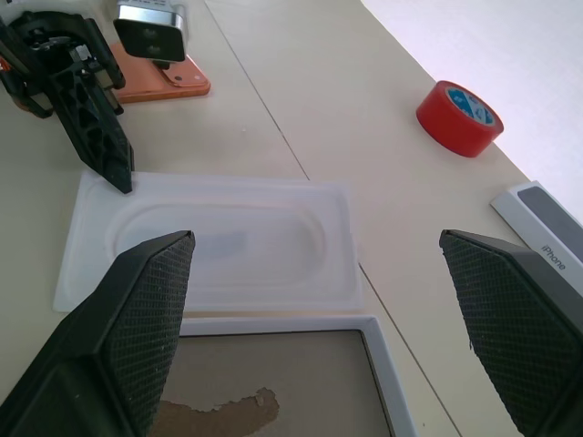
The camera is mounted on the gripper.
The surface at [212, 119] and the surface at [145, 277] differ in depth, and the closer of them is the surface at [145, 277].
The surface at [404, 401] and the surface at [232, 78] differ in depth, and the closer of them is the surface at [404, 401].
The surface at [468, 115] and the surface at [540, 289] differ in depth, and the closer of them is the surface at [540, 289].
Measured in 3D, the distance from the surface at [404, 401] to the surface at [145, 277] is 210 mm.
